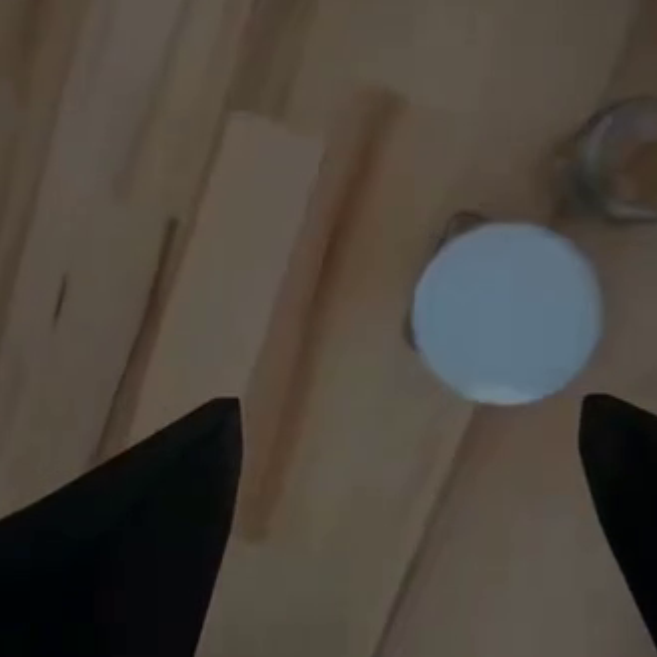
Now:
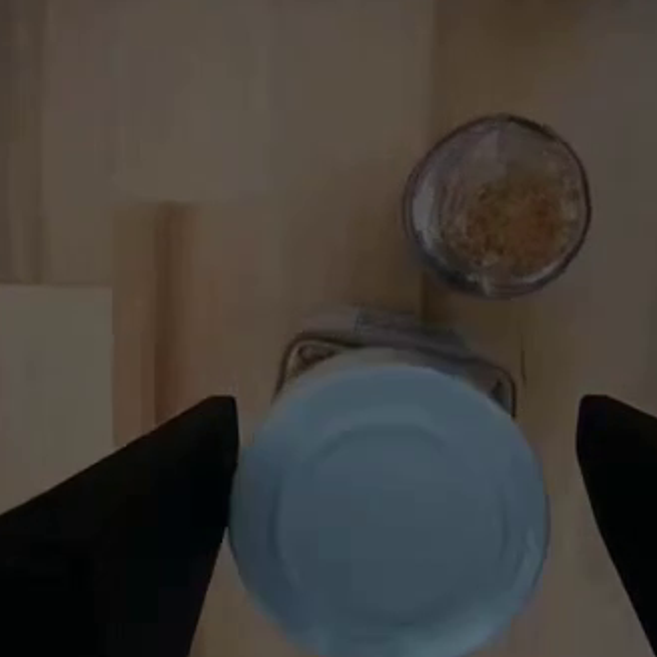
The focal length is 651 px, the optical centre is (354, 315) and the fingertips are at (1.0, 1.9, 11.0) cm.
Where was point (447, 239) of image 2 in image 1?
[604, 168]
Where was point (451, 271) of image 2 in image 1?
[597, 191]
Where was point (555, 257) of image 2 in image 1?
out of view
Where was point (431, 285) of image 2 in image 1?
[562, 208]
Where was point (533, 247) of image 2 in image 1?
out of view
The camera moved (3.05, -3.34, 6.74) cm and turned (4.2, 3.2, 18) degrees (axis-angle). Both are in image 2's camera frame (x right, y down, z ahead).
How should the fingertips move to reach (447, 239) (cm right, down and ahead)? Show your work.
Match in image 1: (604, 168)
Lens distortion: small
Without the rotation = (604, 168) rotated by (-4.2, -3.2, -18) degrees = (512, 157)
Parallax in y = 157 − 239 = -82 px
Pixels from centre = 157 − 315 = -158 px
Depth = (focal length × move down − pixels from centre × move ahead) / parallax = (651 × (-3.34) − (-158) × 6.74) / (-82) = (-2174.34 − (-1064.92)) / (-82) = -1109.42 / (-82) = 13.5 cm
Right of the camera = (x − centre x) × depth / focal length = (447 − 354) × 13.5 / 651 = 1.9 cm
Down from the camera = (y − centre y) × depth / focal length = (239 − 315) × 13.5 / 651 = -1.6 cm
Offset = (right, down, depth) − fingertips = (1.9, -1.6, 13.5) − (1.0, 1.9, 11.0) = (0.9, -3.5, 2.5) cm
Between the fingers? no
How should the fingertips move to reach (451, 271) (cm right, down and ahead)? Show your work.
Match in image 1: (597, 191)
Lens distortion: small
Without the rotation = (597, 191) rotated by (-4.2, -3.2, -18) degrees = (513, 180)
Parallax in y = 180 − 271 = -91 px
Pixels from centre = 180 − 315 = -135 px
Depth = (focal length × move down − pixels from centre × move ahead) / parallax = (651 × (-3.34) − (-135) × 6.74) / (-91) = (-2174.34 − (-909.9)) / (-91) = -1264.44 / (-91) = 13.9 cm
Right of the camera = (x − centre x) × depth / focal length = (451 − 354) × 13.9 / 651 = 2.1 cm
Down from the camera = (y − centre y) × depth / focal length = (271 − 315) × 13.9 / 651 = -0.9 cm
Offset = (right, down, depth) − fingertips = (2.1, -0.9, 13.9) − (1.0, 1.9, 11.0) = (1.1, -2.8, 2.9) cm
Between the fingers? no
